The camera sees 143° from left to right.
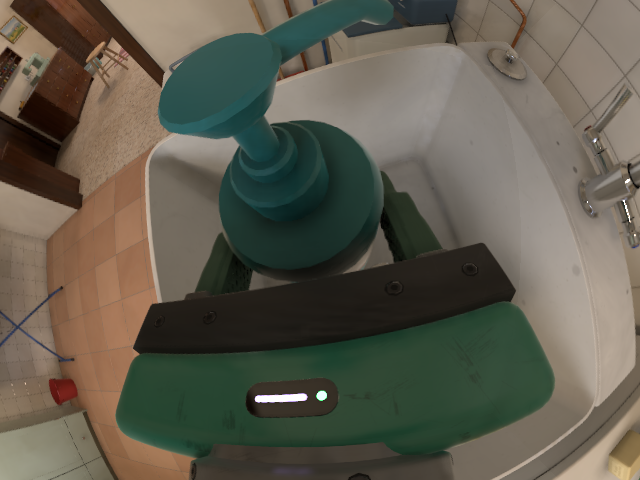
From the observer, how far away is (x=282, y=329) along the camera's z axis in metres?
0.058

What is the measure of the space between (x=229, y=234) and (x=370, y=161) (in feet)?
0.193

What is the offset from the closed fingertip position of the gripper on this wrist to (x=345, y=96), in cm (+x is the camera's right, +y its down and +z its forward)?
(4.2, -18.5, 18.1)

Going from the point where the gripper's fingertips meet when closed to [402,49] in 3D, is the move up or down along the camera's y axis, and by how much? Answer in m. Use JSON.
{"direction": "up", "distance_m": 0.232}

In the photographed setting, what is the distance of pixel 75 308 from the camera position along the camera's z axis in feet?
4.354

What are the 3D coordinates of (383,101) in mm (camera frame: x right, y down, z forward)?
(101, -221, 359)

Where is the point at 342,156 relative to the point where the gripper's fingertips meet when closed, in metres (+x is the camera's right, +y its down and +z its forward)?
(0.013, -0.006, -0.062)

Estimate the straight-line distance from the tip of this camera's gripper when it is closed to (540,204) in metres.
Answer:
0.296

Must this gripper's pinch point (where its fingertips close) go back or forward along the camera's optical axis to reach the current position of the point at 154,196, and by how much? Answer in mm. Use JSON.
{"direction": "forward", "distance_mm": 141}

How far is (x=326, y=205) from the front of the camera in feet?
0.279

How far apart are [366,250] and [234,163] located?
6.3cm

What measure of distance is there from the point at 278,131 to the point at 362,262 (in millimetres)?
91

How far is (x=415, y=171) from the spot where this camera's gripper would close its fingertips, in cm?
47.6

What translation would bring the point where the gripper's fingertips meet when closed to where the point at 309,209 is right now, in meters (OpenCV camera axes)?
(0.001, 0.014, -0.070)

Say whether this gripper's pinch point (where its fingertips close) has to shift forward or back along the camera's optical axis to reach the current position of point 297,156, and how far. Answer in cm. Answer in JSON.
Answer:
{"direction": "back", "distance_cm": 8.1}

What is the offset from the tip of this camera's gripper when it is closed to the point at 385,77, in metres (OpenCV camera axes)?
(0.099, -0.210, 0.158)

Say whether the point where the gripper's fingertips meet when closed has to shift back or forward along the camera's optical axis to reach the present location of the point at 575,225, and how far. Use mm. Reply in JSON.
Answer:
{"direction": "forward", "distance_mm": 41}

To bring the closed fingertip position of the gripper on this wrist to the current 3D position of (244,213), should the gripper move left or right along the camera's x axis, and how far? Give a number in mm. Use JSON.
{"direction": "left", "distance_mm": 23}

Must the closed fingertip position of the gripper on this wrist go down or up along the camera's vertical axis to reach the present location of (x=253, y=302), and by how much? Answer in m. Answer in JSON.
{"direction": "down", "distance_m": 0.041}

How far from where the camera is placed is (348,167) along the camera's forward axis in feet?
0.287
